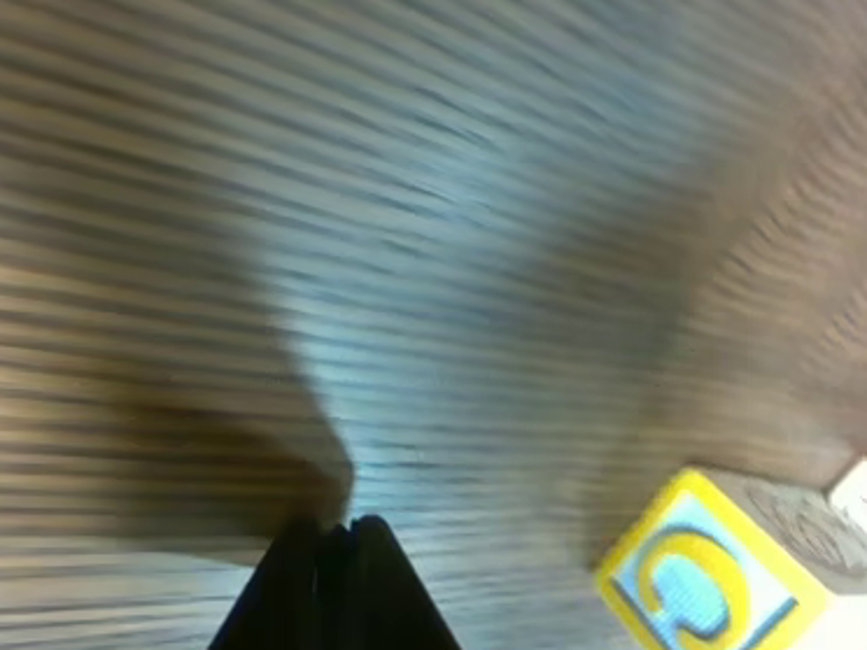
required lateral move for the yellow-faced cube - right
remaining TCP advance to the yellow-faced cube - 0.5 inches
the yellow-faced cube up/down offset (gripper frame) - 0.9 inches down
